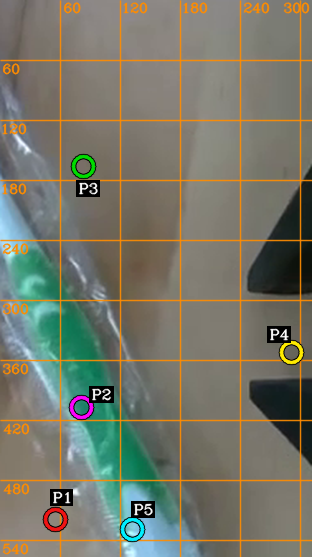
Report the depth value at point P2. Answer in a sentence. The photo places point P2 at a depth of 10.4 centimeters.
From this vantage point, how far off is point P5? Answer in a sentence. From the lens, point P5 is about 10.2 centimeters away.
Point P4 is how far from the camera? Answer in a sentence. The z-distance from the camera to point P4 is 11.1 centimeters.
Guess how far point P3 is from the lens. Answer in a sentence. From the lens, point P3 is about 11.4 centimeters away.
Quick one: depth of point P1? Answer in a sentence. The z-distance from the camera to point P1 is 11.2 centimeters.
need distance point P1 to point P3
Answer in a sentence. The direct distance between point P1 and point P3 works out to 7.5 centimeters.
